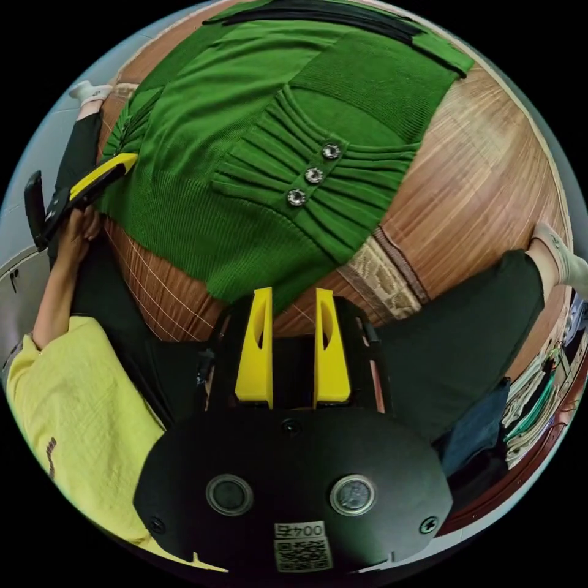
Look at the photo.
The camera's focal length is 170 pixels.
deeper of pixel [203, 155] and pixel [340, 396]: pixel [203, 155]
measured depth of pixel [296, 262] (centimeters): 17.7
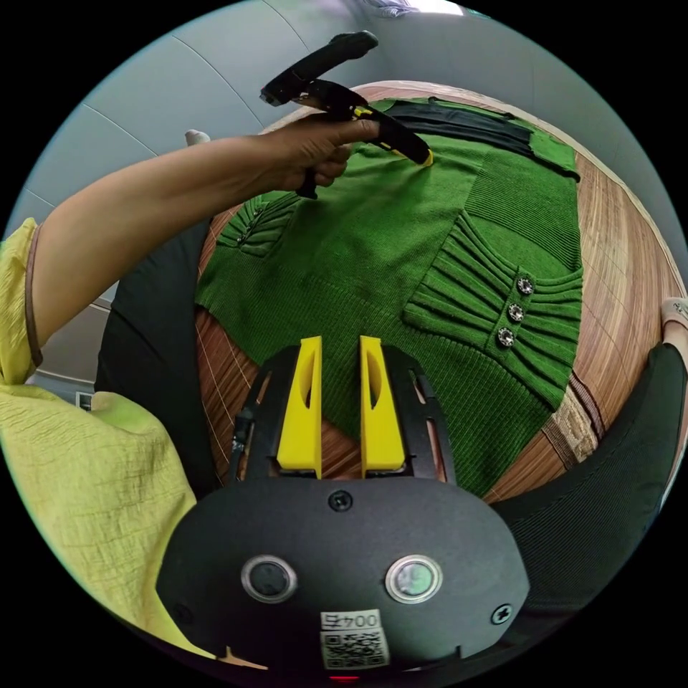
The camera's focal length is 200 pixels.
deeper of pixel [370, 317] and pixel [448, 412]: pixel [370, 317]
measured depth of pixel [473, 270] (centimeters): 16.0
